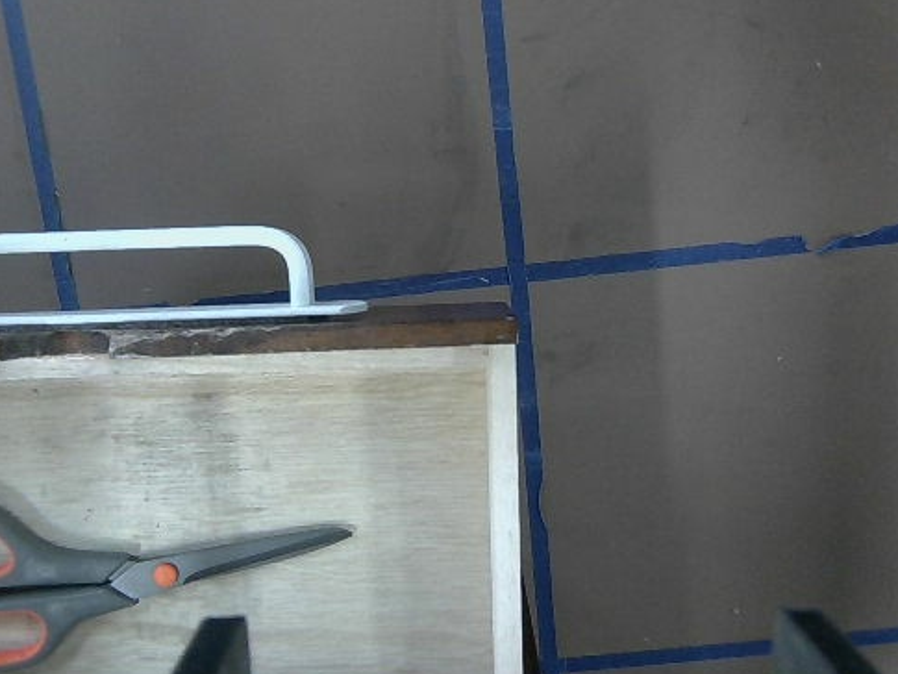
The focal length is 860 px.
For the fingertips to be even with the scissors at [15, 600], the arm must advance 0.187 meters.
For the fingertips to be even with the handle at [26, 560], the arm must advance 0.189 meters.
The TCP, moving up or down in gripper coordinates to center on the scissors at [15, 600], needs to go 0.077 meters down.
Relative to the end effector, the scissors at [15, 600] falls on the left.
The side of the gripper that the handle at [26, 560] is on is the left.
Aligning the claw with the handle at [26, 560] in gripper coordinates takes 0.184 meters left and 0.060 meters down.
